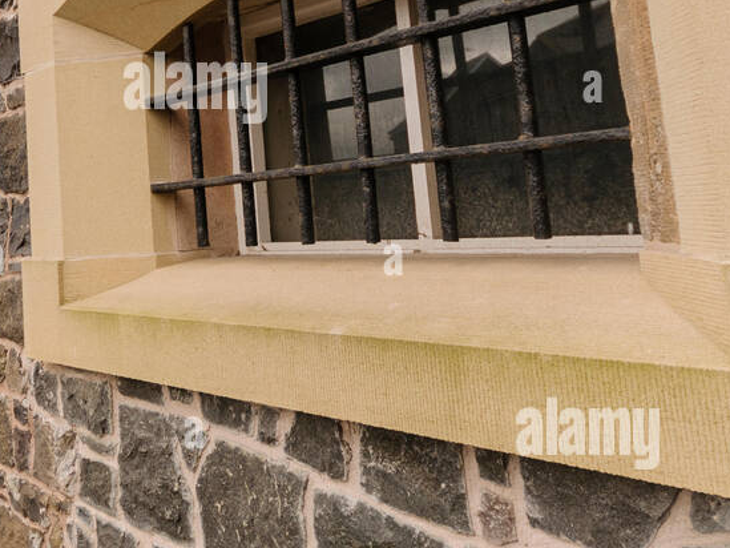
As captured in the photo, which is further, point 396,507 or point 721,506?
point 396,507

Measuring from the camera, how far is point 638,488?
134 cm

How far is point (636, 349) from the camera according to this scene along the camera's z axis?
1.28 m

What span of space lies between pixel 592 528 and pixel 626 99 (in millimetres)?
711

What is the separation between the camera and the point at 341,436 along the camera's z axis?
1.66m

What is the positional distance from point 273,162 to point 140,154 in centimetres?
41

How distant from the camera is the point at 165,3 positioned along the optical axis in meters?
2.00

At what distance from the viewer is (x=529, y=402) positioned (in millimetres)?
1350

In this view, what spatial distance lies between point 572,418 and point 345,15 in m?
0.94

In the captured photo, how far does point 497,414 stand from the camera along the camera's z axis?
4.55ft

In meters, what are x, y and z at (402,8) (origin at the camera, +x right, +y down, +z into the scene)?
(0.10, -0.70, 1.99)

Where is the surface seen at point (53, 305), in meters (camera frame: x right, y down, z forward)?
(-0.91, 0.10, 2.14)

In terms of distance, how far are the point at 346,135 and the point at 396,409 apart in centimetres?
96

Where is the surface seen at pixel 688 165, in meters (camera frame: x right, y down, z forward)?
(0.47, -0.17, 1.27)

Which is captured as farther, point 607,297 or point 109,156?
point 109,156

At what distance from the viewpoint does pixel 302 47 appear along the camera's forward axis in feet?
7.37

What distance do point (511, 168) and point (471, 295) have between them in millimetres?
502

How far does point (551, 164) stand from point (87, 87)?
1.29 m

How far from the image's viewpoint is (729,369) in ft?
3.96

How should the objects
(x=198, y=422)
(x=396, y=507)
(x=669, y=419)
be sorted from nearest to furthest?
(x=669, y=419)
(x=396, y=507)
(x=198, y=422)

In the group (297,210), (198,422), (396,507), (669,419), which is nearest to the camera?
(669,419)

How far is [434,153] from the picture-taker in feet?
5.31
